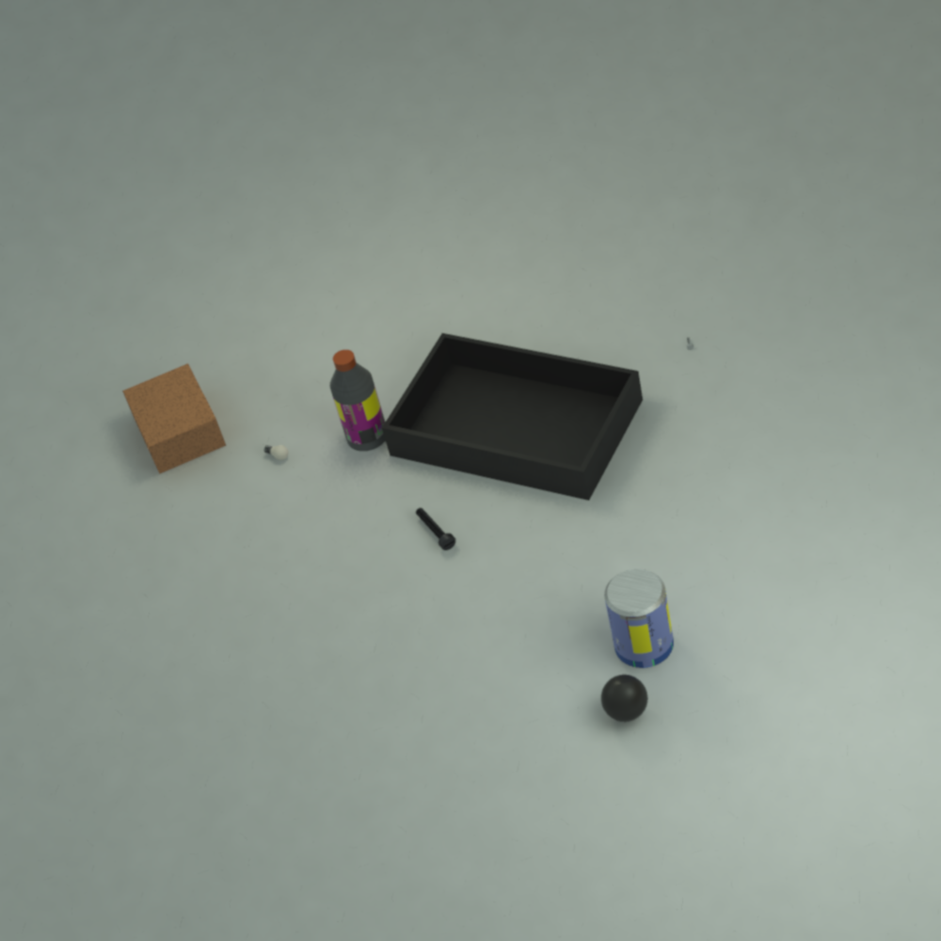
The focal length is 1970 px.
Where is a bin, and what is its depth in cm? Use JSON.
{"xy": [514, 415], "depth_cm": 276.3}
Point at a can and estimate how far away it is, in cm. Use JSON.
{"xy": [639, 618], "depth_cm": 235.2}
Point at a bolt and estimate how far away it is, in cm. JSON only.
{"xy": [443, 537], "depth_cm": 260.3}
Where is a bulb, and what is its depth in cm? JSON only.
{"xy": [277, 451], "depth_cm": 277.4}
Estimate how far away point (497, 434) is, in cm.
274.4
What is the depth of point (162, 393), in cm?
284.2
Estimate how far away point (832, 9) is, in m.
3.292
